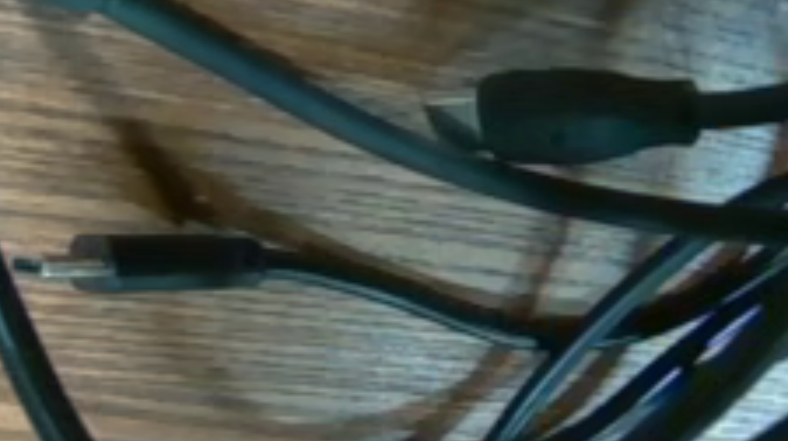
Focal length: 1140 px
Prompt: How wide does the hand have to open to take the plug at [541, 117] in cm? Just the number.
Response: 1.1

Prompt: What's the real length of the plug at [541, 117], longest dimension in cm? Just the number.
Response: 3.1

